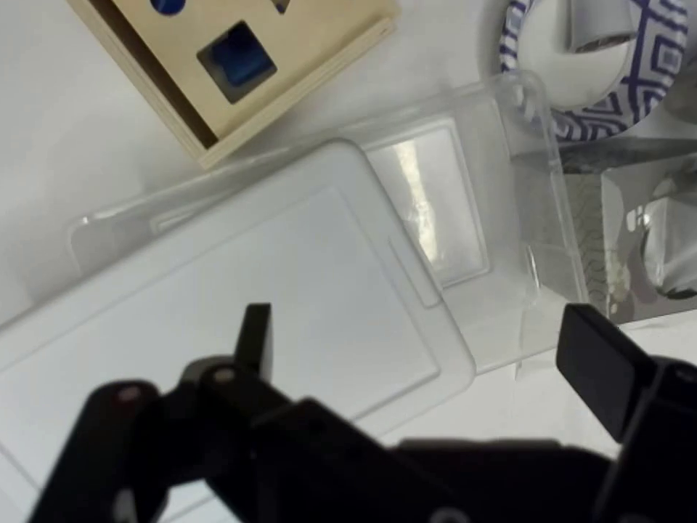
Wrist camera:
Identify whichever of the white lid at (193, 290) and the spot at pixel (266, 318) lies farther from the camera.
the white lid at (193, 290)
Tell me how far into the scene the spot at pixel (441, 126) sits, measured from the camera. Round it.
47 centimetres
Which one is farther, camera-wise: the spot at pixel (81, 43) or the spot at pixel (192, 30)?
the spot at pixel (81, 43)
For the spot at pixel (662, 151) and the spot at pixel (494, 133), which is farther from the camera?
the spot at pixel (494, 133)
